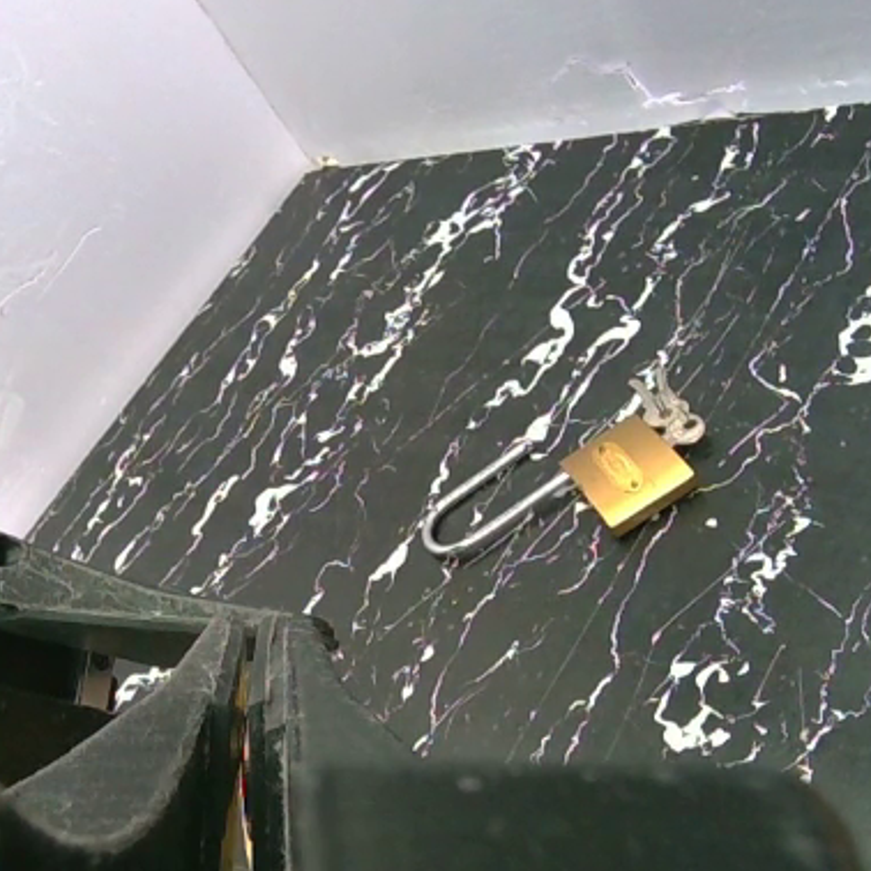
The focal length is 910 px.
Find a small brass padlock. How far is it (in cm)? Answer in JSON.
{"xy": [627, 468], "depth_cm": 43.1}
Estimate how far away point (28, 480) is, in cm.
79.4
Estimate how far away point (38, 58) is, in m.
0.728
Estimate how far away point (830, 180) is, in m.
0.488
